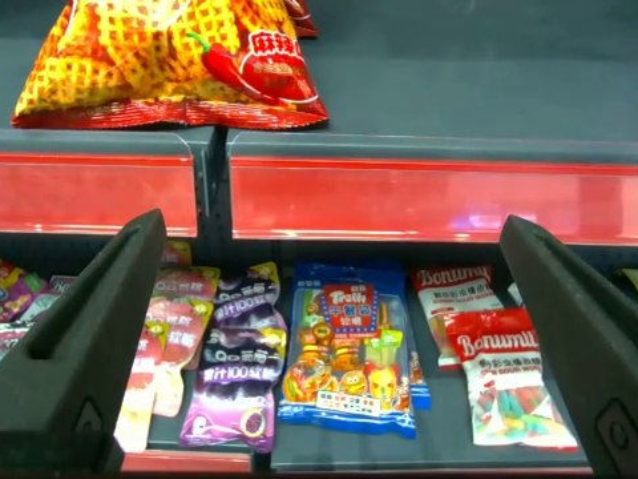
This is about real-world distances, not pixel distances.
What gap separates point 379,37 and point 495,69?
8.4cm

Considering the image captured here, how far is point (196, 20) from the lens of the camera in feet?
0.622

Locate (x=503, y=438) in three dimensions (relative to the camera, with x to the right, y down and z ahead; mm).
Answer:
(217, 235, 513)

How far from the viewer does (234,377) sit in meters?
0.546

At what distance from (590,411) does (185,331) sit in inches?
21.87

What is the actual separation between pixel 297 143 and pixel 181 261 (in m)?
0.505

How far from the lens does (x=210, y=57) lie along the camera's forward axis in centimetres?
19.6

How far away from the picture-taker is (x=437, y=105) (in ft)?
0.831

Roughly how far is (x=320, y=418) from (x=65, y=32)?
45.1cm

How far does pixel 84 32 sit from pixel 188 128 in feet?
0.194

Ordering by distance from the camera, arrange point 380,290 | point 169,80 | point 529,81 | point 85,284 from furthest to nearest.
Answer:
point 380,290 → point 529,81 → point 169,80 → point 85,284

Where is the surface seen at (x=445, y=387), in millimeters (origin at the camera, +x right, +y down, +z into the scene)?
(161, 189, 555)

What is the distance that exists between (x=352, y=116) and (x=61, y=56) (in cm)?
14.4

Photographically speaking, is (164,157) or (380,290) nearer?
(164,157)

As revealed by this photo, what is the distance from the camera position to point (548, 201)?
8.78 inches

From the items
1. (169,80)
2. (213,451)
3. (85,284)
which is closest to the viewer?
(85,284)

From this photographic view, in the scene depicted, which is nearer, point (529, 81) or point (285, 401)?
point (529, 81)

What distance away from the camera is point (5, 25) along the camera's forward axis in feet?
0.976

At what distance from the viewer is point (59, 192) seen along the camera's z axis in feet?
0.699

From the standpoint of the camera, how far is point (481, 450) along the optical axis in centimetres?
50.8

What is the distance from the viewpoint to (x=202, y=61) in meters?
0.196

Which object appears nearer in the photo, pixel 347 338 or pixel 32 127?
pixel 32 127

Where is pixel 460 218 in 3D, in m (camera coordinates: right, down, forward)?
(0.072, -0.010, 0.225)
